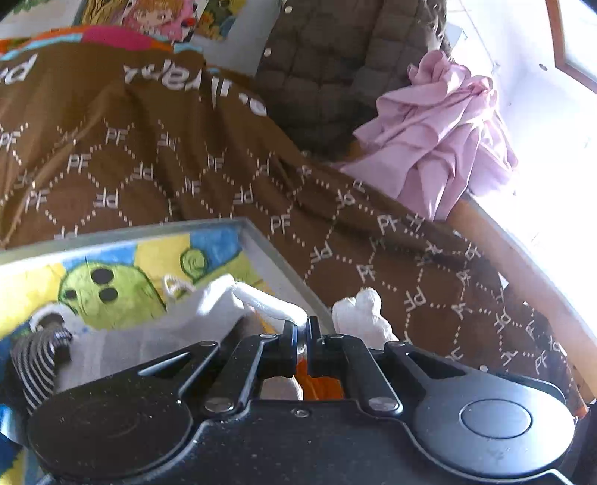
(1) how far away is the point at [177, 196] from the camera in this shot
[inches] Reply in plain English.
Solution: The point at [177, 196] is at a depth of 13.0in.
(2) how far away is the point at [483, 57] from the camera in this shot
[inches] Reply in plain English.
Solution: The point at [483, 57] is at a depth of 48.2in.
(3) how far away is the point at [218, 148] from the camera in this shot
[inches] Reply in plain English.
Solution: The point at [218, 148] is at a depth of 15.5in.
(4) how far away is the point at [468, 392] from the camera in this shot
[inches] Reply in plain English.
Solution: The point at [468, 392] is at a depth of 2.2in.
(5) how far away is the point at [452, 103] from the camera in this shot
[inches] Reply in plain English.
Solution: The point at [452, 103] is at a depth of 16.3in.
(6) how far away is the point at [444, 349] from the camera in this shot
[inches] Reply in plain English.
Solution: The point at [444, 349] is at a depth of 11.5in.
